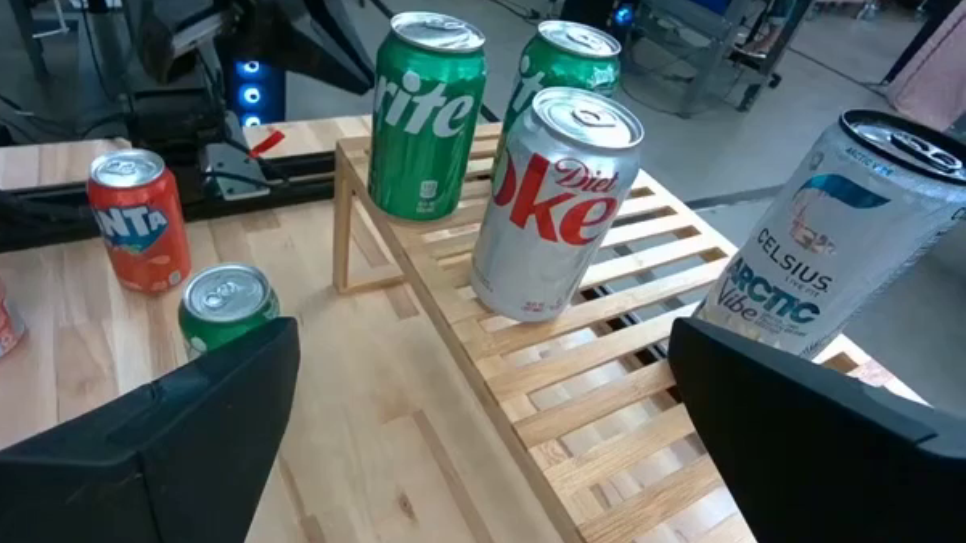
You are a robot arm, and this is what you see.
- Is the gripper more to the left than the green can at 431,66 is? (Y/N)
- N
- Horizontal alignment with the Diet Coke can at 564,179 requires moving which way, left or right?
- For the Diet Coke can at 564,179, it's right.
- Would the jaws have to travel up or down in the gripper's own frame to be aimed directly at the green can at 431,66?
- Move the gripper up.
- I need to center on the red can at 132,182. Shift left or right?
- From what I can see, left.
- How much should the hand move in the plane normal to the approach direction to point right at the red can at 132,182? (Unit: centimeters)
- It's 26.3 cm left and 3.5 cm down in the gripper's frame.
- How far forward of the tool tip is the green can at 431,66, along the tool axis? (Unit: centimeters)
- Something like 19.6 cm.
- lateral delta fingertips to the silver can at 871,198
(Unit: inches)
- About 5.8 in right.
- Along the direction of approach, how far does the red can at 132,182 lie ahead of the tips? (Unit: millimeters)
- 310 mm along the approach axis.
